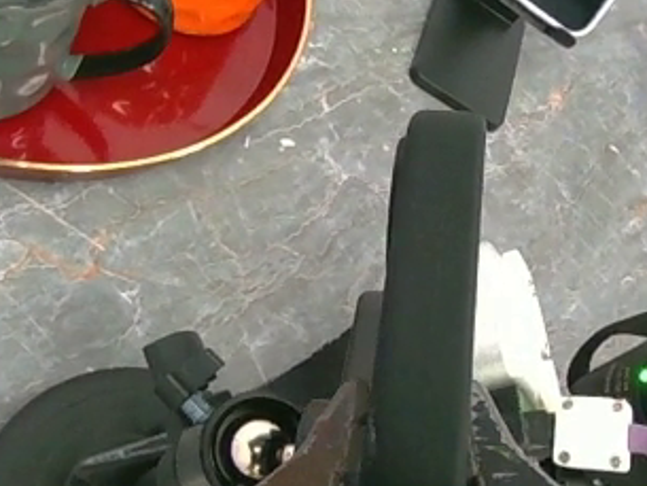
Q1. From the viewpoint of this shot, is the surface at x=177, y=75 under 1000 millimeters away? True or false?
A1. true

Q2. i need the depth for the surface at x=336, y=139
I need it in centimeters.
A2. 48.0

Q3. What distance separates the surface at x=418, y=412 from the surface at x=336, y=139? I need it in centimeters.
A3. 38.8

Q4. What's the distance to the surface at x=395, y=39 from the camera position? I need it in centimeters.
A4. 53.9

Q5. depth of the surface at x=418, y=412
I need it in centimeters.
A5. 10.0

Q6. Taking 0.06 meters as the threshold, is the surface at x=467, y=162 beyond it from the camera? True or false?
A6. true

